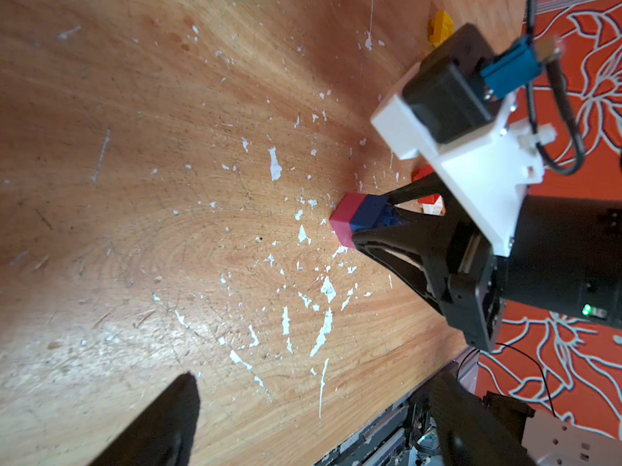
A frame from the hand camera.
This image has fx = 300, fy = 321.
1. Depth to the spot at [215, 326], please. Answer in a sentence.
The spot at [215, 326] appears at a camera distance of 18 cm.
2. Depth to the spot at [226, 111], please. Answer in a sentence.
The spot at [226, 111] appears at a camera distance of 16 cm.
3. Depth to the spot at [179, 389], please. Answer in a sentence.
The spot at [179, 389] appears at a camera distance of 9 cm.
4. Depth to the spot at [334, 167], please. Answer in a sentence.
The spot at [334, 167] appears at a camera distance of 24 cm.
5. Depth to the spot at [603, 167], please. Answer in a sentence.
The spot at [603, 167] appears at a camera distance of 60 cm.
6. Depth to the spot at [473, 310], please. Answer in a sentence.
The spot at [473, 310] appears at a camera distance of 17 cm.
